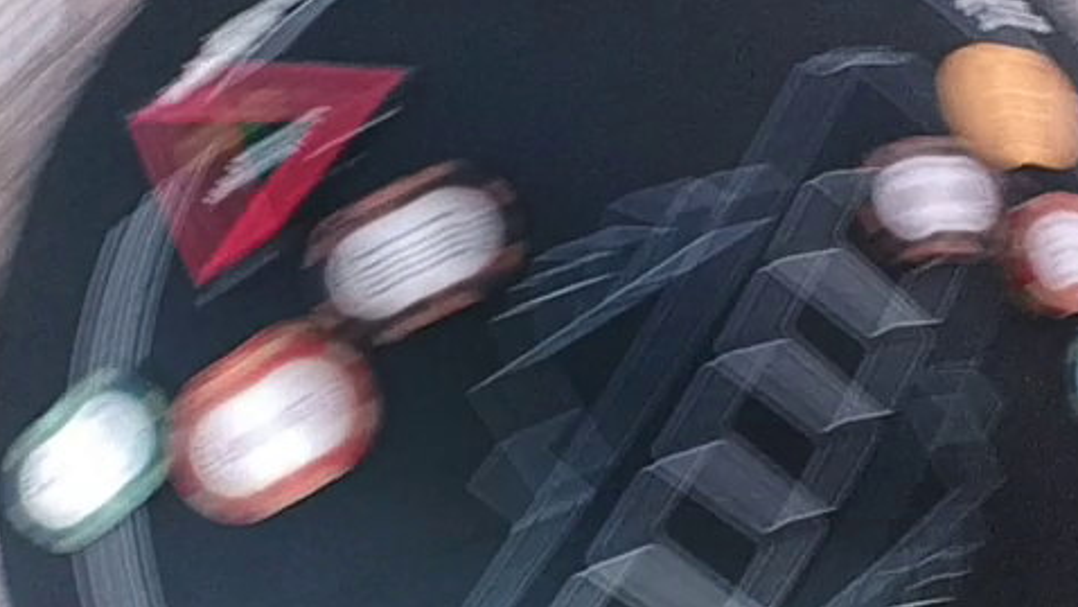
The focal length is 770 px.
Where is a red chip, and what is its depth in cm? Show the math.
Position in the image: (278, 418)
Endpoints: (225, 356), (314, 490)
Apparent size = √((314 − 225)² + (490 − 356)²) = 161 px
Real size ≈ 4.3 cm
Depth = focal length × real size / apparent size = 770 × 4.3 / 161 = 20.6 cm
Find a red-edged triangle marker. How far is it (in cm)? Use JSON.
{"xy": [240, 150], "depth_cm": 20.7}
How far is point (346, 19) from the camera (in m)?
0.218
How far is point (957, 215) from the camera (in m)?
0.207
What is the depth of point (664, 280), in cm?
21.2
